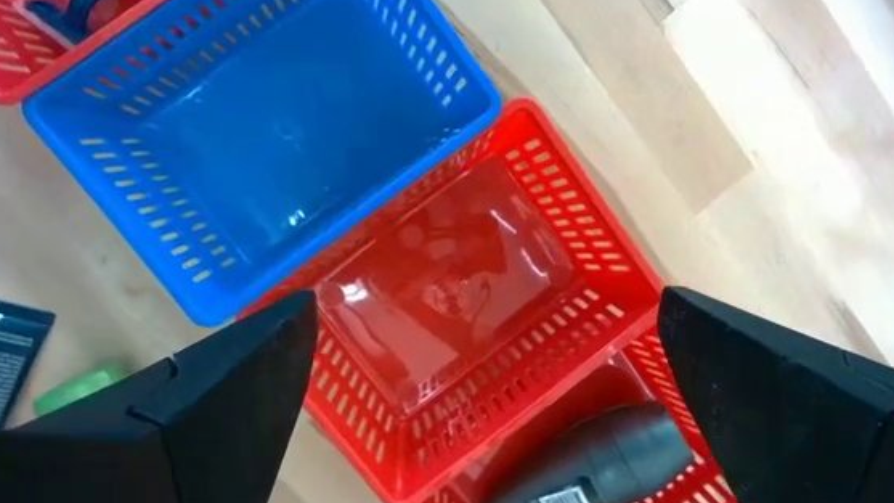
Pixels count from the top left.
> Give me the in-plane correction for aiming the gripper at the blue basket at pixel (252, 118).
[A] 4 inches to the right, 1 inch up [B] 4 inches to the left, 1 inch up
[B]
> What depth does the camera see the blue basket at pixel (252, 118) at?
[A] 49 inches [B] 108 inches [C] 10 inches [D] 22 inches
[C]
